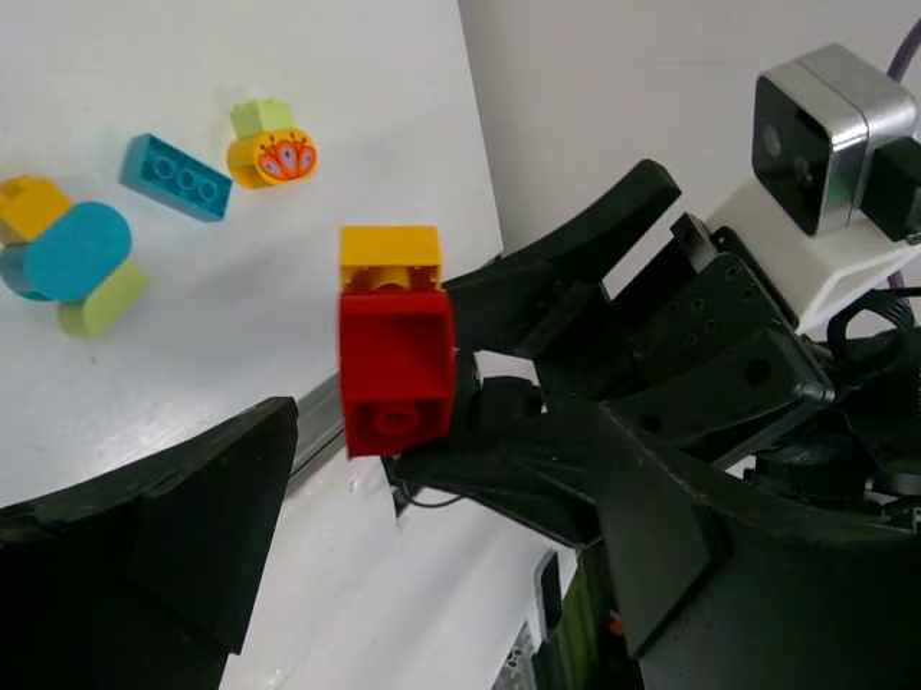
Is the small lime green plastic brick at (261, 115) in the direction the gripper goes when it moves left in the camera image?
yes
If a cursor that belongs on the small lime green plastic brick at (261, 115) sat on the yellow lego at (33, 201) instead, which way would it be off, left or right?
left
If the robot's rightward approach in the camera view was meant to end in line with the yellow lego at (33, 201), which error did it make, stopped short or overshot?
overshot
